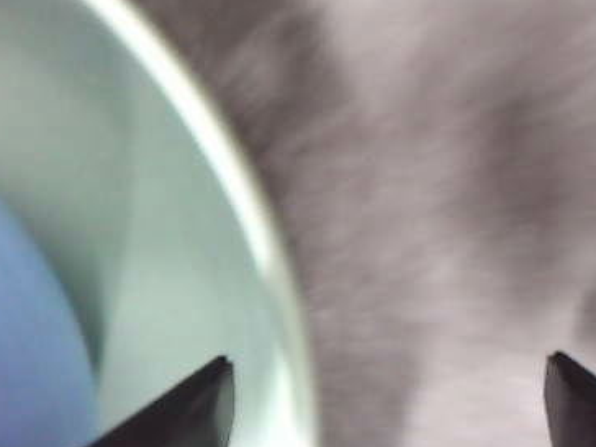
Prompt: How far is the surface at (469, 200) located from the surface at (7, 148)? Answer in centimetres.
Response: Approximately 9cm

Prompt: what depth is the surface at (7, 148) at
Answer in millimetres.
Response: Approximately 151mm

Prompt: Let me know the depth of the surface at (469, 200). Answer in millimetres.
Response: Approximately 127mm

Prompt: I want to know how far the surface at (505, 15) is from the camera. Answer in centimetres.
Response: Approximately 12cm

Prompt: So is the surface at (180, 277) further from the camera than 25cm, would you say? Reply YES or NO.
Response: NO

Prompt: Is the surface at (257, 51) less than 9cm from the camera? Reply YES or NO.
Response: NO

